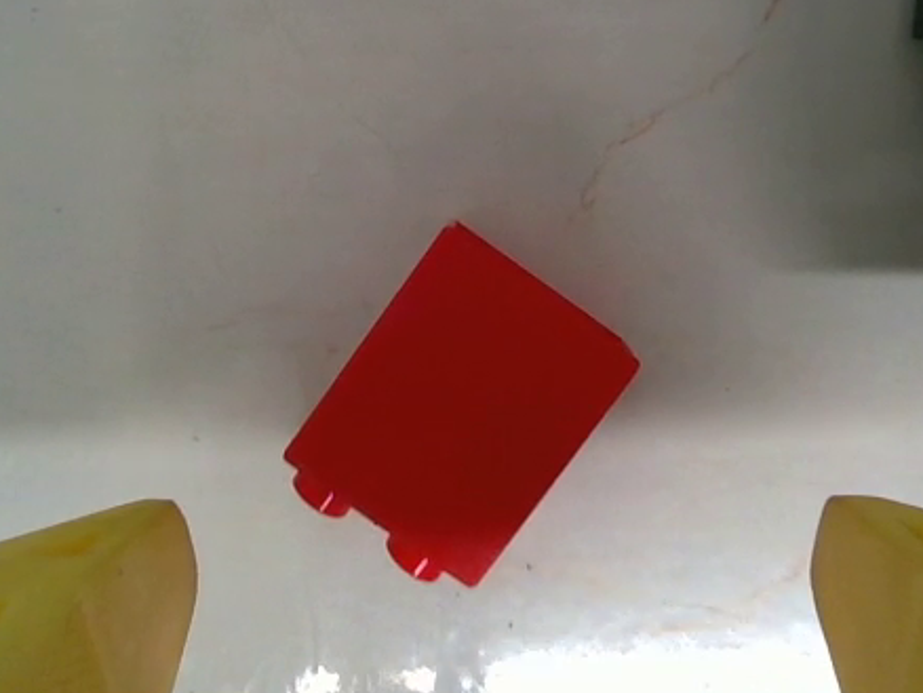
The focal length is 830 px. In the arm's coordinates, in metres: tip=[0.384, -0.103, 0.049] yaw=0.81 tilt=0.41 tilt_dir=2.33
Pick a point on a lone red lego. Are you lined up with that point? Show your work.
Lone red lego: at (462, 405)
Going straight down, the gripper lands at: (498, 495)
Offset right in the picture ≈ -0.005 m
Offset up in the picture ≈ 0.012 m
Picture right, in the arm's axes = (cos(yaw), sin(yaw)) = (cos(0.81), sin(0.81)) = (0.689, 0.724)
Picture up, in the arm's axes = (-sin(yaw), cos(yaw)) = (-0.724, 0.689)
Move = offset right * picture right + offset up * picture up = -0.005 * (0.689, 0.724) + 0.012 * (-0.724, 0.689) = (-0.012, 0.005) m
New position = tip + move = (0.384, -0.103) + (-0.012, 0.005) = (0.372, -0.098) m
Length of the move = sqrt((-0.012)^2 + 0.005^2) = 0.013 m
Lined up (within 0.02 m)? 0.013 < 0.02, so yes
